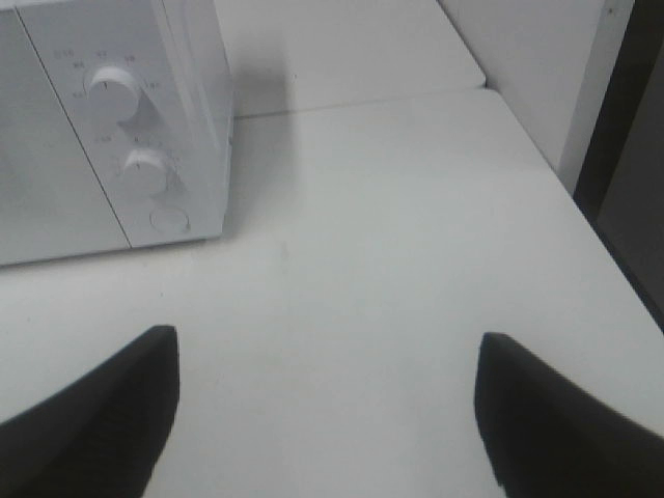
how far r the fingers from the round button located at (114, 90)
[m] 0.329 metres from the fingertips.
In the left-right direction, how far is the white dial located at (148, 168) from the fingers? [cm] Should be 14.4 centimetres to the left.
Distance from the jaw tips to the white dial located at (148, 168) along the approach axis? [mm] Still 321 millimetres.
